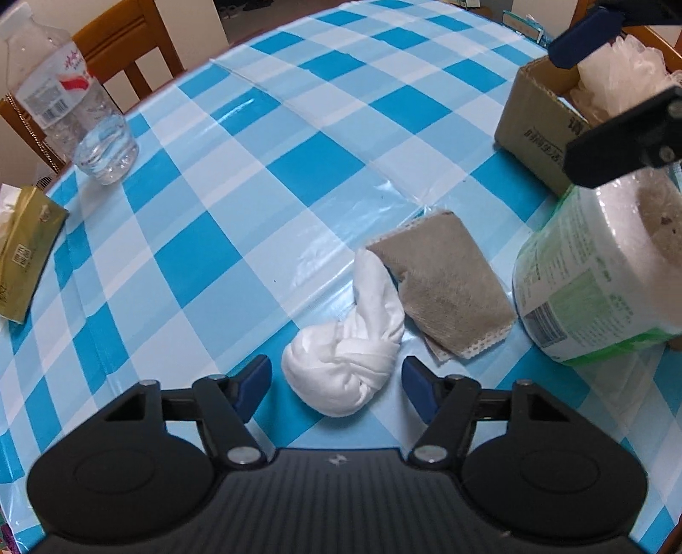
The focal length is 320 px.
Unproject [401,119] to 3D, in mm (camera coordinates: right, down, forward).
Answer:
(55, -143, 241)

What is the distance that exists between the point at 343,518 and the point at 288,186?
0.22 meters

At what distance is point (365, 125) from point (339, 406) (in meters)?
0.22

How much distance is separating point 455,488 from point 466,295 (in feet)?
0.45

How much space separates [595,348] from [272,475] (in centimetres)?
16.2

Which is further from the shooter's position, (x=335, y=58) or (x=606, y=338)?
(x=335, y=58)

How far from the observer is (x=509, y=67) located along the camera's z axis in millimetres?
272

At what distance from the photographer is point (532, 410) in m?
0.08

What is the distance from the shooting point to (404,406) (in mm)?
165

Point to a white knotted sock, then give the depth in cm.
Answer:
(341,375), 13.5 cm

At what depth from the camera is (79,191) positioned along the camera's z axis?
0.26 meters

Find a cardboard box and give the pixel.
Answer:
(533, 124)

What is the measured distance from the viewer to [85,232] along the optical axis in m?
0.23

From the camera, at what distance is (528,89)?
156mm

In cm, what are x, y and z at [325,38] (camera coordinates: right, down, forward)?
(-1.4, -31.2, 31.0)

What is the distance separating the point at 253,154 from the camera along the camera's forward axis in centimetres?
24.0

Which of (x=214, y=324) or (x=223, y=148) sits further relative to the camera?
(x=223, y=148)

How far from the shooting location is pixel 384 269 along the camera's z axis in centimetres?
17.0

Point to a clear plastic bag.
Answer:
(618, 73)

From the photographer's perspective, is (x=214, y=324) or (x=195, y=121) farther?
(x=195, y=121)

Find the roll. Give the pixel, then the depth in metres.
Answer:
[597,273], 0.099 metres

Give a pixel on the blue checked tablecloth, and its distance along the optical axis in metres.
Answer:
(299, 171), 0.228 metres
